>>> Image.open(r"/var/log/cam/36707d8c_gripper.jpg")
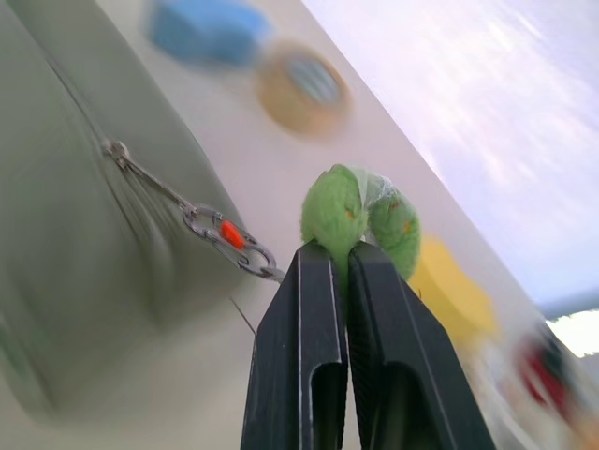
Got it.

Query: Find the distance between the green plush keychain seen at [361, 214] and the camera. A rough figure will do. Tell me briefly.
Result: Roughly 9 cm.
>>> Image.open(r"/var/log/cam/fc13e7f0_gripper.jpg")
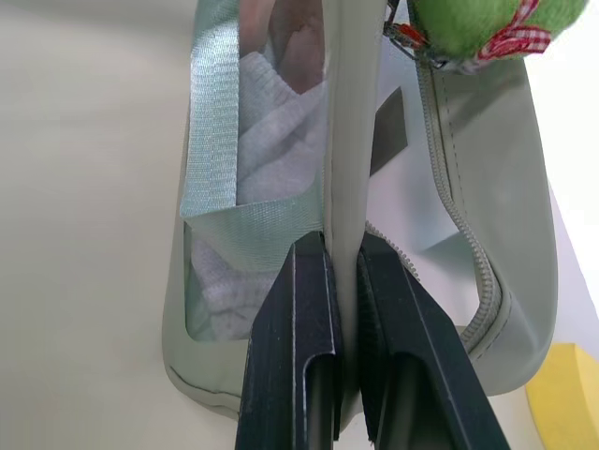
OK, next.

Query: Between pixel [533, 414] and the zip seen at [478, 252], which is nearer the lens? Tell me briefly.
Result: Closer: the zip seen at [478, 252]
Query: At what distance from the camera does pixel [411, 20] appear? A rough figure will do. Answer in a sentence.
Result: It's about 12 cm away.
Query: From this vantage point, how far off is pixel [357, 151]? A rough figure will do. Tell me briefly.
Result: Close to 8 cm.
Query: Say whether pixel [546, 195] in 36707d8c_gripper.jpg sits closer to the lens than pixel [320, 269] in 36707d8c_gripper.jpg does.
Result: no
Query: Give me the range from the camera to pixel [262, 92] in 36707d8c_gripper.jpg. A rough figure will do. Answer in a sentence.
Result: Its depth is about 40 cm.
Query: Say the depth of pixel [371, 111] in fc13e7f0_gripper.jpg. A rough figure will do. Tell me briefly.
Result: Close to 8 cm.
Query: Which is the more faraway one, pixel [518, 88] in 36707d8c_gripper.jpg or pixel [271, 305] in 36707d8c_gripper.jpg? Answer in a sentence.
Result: Pixel [518, 88] in 36707d8c_gripper.jpg is deeper.
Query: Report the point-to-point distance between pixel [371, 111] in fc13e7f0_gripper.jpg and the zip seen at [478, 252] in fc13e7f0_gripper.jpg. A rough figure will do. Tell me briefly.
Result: Approximately 6 cm.
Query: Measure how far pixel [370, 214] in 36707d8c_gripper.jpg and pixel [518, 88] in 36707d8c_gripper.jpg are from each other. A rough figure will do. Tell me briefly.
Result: Best guess: 59 cm.
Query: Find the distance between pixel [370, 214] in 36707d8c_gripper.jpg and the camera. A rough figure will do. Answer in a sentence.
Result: I'd say 10 cm.
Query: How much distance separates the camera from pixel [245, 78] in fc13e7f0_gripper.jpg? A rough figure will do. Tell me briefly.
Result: Approximately 15 cm.
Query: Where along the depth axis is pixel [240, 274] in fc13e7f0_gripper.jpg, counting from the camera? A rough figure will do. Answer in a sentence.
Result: It's roughly 14 cm from the lens.
